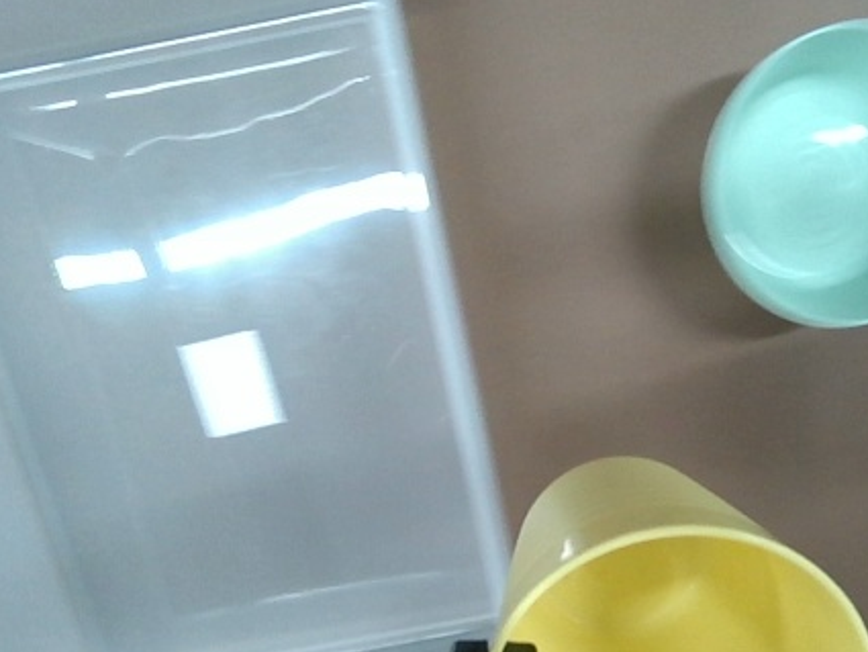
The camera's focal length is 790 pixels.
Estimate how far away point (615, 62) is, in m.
0.347
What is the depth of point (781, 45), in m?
0.349
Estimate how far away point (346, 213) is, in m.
0.357
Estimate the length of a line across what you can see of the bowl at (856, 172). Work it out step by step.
True span ≈ 12.3 cm
Edge pixels: (852, 21), (852, 326)
Span in the image = 326 - 21 = 305 px
